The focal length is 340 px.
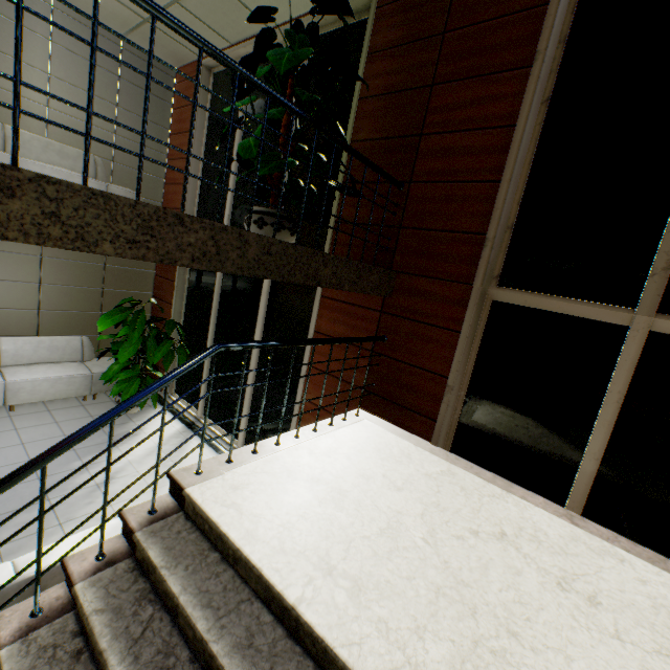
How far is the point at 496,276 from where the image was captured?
3.40 meters

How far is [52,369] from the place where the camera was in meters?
6.16

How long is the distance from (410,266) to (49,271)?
21.8 feet

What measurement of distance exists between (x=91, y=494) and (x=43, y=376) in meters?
2.89

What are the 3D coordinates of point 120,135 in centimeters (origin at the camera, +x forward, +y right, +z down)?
(652, -417, -388)

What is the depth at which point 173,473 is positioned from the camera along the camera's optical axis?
2369mm

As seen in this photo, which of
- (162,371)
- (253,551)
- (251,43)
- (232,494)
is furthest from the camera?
(162,371)

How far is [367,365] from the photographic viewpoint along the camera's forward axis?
12.8ft

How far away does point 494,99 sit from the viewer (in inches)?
128

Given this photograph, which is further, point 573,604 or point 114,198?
point 573,604

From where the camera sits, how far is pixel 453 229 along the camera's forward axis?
350cm

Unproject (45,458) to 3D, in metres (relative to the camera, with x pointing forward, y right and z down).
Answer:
(1.65, -1.43, 0.61)

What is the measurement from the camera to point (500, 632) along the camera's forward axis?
1.70 meters

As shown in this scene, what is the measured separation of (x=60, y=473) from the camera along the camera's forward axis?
14.9ft

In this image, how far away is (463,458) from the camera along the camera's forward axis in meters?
3.65

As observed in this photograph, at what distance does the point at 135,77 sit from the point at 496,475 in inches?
352

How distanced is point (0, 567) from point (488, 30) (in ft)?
20.8

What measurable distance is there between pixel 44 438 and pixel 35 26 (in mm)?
6499

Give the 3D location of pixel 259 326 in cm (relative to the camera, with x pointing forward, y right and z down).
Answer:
(564, -128, -15)

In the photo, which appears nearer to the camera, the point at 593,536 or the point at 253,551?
the point at 253,551

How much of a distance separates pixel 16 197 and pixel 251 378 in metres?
4.60

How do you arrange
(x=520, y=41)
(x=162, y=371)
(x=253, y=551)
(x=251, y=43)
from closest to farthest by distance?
(x=253, y=551) → (x=520, y=41) → (x=251, y=43) → (x=162, y=371)

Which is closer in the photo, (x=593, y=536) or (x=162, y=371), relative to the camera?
(x=593, y=536)
